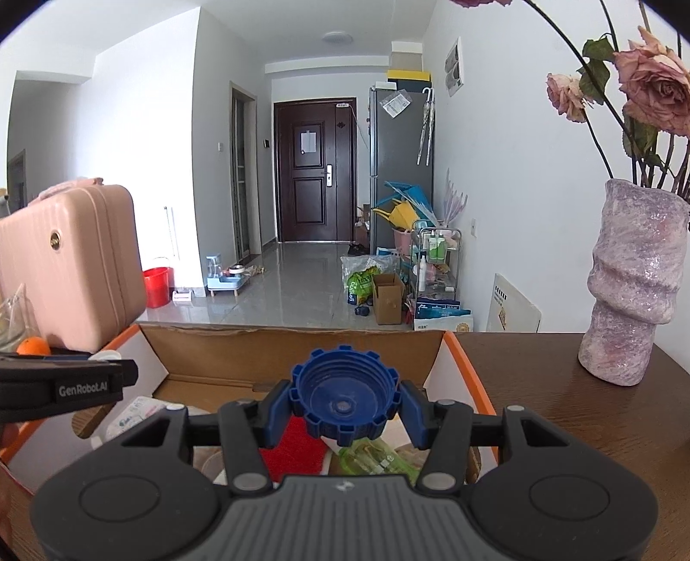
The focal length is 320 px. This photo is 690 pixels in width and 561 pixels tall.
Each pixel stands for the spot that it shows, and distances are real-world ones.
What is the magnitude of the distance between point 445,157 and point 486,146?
87.1 cm

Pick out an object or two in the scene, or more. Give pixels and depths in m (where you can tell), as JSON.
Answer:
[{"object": "blue ribbed cap", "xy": [344, 395], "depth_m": 0.140}, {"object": "mottled vase", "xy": [632, 281]}]

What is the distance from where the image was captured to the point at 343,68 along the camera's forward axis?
342.3 centimetres

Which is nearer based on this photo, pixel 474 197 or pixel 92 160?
pixel 474 197

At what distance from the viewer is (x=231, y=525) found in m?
0.042

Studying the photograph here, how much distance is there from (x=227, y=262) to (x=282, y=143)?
6.925 feet

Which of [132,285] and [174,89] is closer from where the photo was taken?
[132,285]

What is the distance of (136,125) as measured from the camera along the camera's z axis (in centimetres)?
202.2

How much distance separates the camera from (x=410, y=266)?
211.4 centimetres

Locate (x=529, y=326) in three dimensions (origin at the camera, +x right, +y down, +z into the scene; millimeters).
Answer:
(603, 49, 933)

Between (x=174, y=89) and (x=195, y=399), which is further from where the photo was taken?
(x=174, y=89)

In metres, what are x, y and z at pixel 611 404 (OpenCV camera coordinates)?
(0.302, 0.105, 0.260)

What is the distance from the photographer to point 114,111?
1951 mm

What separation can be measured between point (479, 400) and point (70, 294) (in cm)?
47.4

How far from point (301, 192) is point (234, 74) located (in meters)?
2.025

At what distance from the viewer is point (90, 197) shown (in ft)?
0.981

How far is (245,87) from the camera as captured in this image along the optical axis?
2.946 m

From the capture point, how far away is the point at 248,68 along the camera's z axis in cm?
290.0
